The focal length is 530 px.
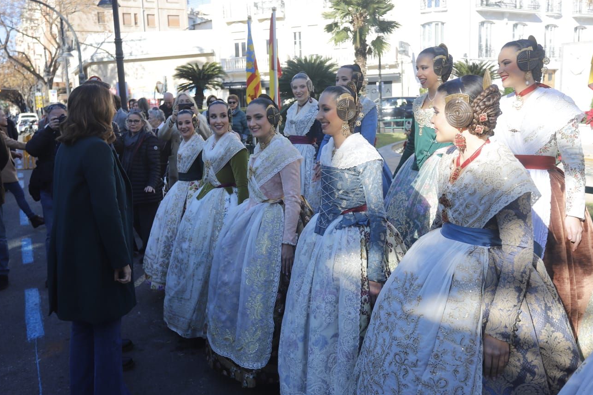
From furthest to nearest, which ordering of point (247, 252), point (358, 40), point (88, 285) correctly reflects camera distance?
point (358, 40) > point (247, 252) > point (88, 285)

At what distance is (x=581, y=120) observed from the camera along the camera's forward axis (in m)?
3.41

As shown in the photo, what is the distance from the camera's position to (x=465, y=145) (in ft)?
8.29

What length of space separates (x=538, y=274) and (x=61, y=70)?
167 ft

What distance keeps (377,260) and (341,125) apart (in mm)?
844

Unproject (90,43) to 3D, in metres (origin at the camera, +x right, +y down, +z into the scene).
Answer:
(-14.98, -11.22, 38.33)

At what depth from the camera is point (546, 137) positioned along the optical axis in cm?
338

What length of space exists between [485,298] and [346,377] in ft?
3.12

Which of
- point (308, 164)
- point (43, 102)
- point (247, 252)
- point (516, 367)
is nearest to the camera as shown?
point (516, 367)

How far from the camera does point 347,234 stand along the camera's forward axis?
10.3ft

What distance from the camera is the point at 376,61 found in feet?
122

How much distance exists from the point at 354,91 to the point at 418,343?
7.30 ft

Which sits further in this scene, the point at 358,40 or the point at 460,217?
the point at 358,40

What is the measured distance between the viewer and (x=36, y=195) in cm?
625

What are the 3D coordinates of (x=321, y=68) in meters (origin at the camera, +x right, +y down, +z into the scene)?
(0.83, -4.26, 17.56)

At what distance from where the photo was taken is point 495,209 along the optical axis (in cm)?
234

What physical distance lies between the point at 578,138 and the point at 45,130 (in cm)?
509

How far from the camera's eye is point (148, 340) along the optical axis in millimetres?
4642

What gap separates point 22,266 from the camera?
6.85m

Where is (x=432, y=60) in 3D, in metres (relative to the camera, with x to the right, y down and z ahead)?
(1.10, -1.11, 4.32)

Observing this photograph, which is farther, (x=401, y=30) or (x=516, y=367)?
(x=401, y=30)

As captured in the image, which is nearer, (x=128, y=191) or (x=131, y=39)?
(x=128, y=191)

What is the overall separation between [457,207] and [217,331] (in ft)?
6.79
